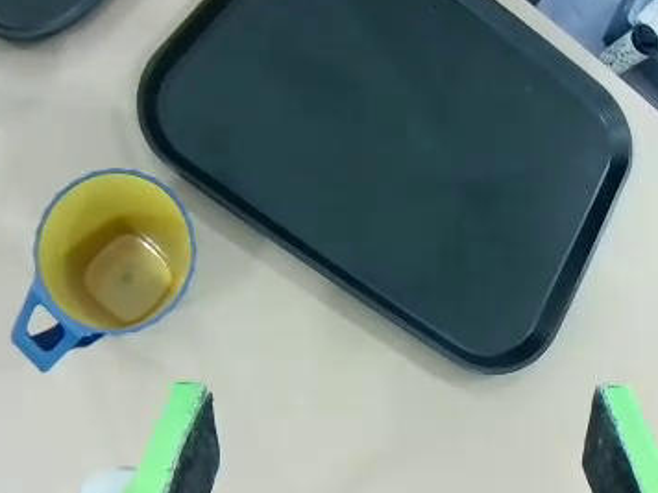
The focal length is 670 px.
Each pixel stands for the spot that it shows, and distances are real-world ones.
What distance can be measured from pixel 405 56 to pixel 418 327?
20.3 centimetres

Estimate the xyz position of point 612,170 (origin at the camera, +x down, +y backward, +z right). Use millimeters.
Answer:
(-61, -512, 233)

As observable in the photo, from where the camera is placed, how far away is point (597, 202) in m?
0.505

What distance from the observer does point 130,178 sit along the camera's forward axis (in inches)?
12.46

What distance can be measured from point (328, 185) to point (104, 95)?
0.168m

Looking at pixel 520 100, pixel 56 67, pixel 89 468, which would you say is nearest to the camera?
pixel 89 468

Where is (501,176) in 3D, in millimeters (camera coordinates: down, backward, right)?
(-53, -490, 130)

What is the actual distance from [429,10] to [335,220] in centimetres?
19.0

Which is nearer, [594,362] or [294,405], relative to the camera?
[294,405]

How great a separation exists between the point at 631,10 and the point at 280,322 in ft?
5.131

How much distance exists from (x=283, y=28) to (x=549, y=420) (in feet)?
1.154

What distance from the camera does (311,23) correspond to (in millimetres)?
473

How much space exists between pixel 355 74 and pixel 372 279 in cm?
15.0

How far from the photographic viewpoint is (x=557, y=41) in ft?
1.731

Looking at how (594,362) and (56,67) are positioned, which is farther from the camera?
(594,362)

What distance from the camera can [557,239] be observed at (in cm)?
49.2

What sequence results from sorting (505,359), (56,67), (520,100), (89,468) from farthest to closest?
1. (520,100)
2. (505,359)
3. (56,67)
4. (89,468)

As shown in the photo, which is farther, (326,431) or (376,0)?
(376,0)

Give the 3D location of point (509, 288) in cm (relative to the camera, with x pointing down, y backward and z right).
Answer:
(3.2, -47.5, 13.1)

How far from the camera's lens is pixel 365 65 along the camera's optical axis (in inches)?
18.83

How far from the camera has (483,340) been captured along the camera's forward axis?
464 mm

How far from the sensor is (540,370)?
476 millimetres

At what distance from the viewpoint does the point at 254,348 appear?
0.431 meters
